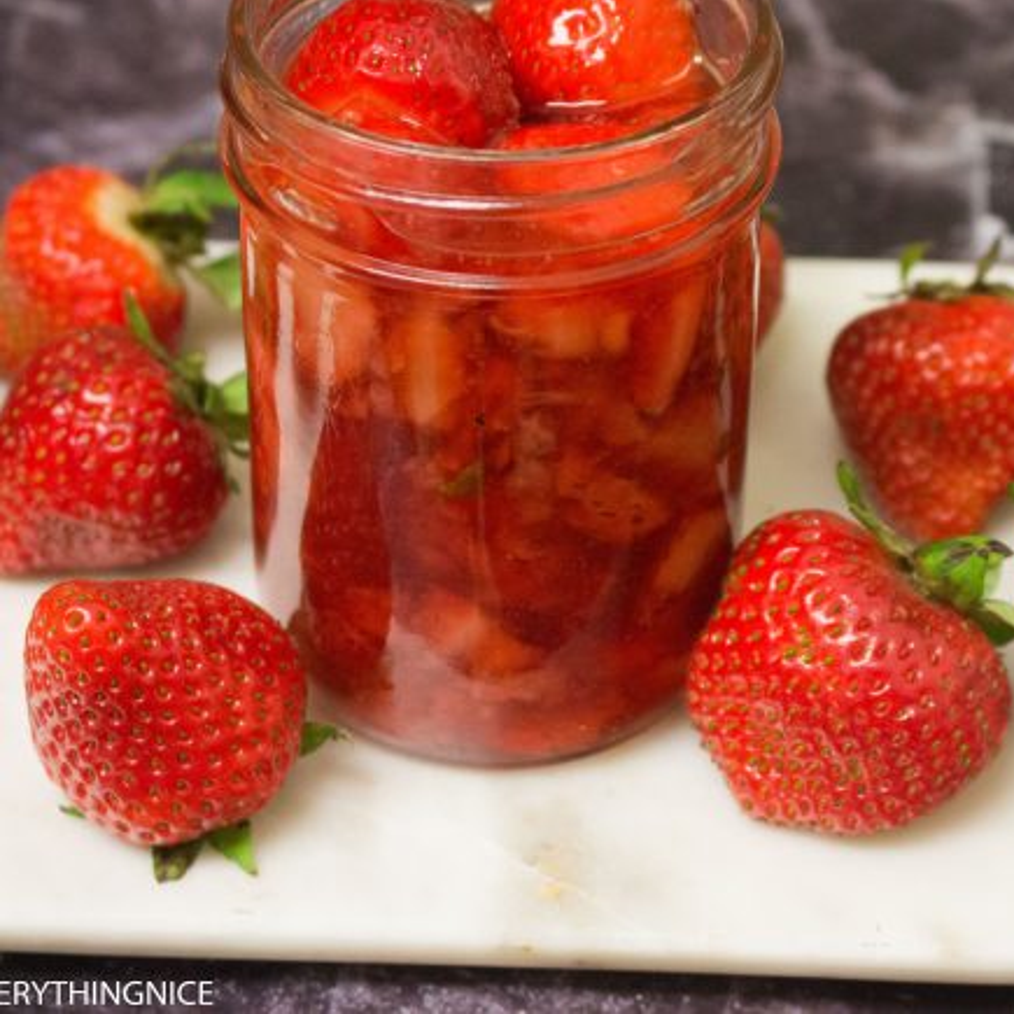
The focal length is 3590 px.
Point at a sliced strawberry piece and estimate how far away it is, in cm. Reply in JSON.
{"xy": [409, 64], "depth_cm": 45.2}
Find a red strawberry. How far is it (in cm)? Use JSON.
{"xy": [851, 670], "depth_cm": 46.4}
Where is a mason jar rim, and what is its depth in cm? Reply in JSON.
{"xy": [371, 143], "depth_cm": 43.9}
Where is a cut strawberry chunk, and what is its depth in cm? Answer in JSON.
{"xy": [469, 637], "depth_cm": 47.5}
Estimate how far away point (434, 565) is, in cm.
46.9
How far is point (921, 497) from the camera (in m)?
0.530
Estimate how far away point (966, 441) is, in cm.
52.7
